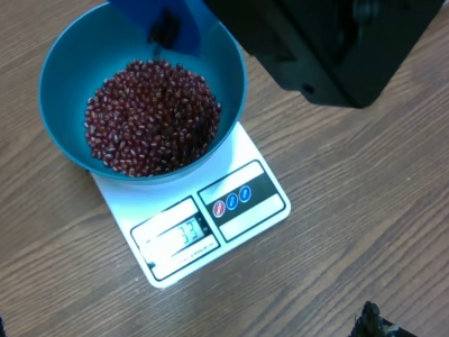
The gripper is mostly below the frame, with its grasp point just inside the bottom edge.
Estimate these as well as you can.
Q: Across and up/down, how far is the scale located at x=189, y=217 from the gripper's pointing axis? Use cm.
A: right: 0.4; down: 9.1
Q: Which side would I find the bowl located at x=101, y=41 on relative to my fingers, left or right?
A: left
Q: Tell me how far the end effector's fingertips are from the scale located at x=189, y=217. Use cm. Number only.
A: 24.8
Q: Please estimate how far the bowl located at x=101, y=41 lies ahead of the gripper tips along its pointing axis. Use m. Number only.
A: 0.290
